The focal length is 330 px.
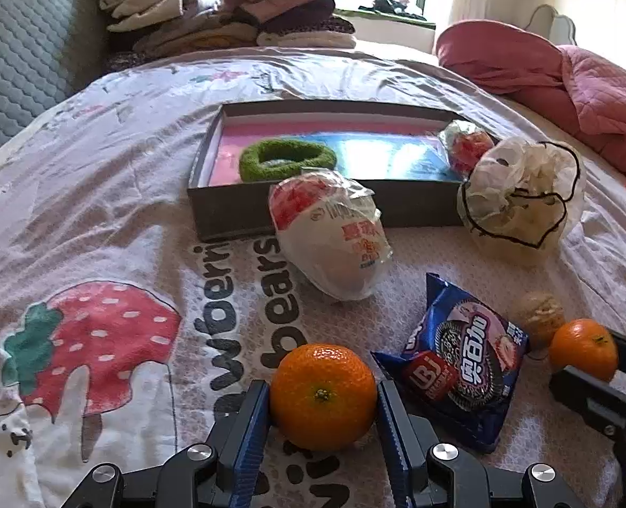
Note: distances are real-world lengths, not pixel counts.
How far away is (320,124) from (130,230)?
250mm

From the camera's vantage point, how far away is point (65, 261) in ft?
0.602

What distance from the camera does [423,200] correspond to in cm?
21.0

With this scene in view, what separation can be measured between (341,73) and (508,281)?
1.936 feet

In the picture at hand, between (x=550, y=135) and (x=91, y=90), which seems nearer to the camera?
(x=550, y=135)

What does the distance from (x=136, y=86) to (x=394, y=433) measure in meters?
0.749

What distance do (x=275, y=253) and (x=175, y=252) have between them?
0.064 metres

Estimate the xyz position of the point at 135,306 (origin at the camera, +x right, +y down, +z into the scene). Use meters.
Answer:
(-0.092, 0.024, 0.153)

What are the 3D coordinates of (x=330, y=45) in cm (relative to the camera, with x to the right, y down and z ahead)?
(5.9, -81.2, 109.2)

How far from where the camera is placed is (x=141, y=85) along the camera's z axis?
0.562m

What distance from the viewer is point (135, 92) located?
52.9 centimetres

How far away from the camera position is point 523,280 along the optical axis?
18.3 centimetres

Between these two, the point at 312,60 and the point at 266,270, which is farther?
the point at 312,60

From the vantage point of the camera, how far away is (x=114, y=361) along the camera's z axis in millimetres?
127

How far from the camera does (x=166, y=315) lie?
5.92 inches

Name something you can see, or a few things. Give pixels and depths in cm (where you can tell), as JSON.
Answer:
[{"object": "white bun packet", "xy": [331, 237], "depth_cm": 14.2}, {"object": "walnut", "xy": [540, 312], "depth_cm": 13.9}, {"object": "tray", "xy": [224, 210], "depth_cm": 19.9}, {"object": "bed", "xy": [128, 162], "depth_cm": 28.8}, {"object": "red-and-white wrapped snack", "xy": [465, 144], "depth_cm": 26.1}, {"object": "green fuzzy ring", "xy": [286, 158]}]

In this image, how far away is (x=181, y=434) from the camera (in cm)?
10.8
